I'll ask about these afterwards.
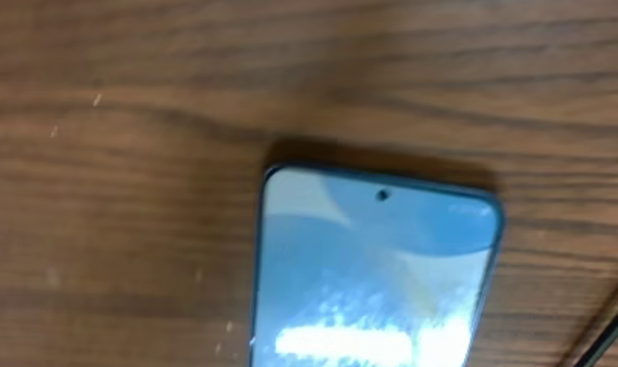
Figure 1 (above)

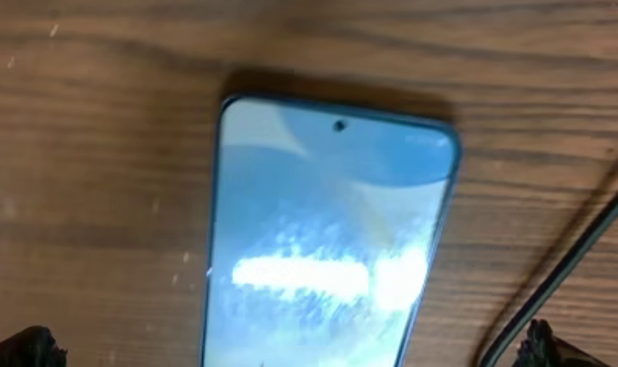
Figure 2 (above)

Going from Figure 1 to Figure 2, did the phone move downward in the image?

no

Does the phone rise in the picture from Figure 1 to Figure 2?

yes

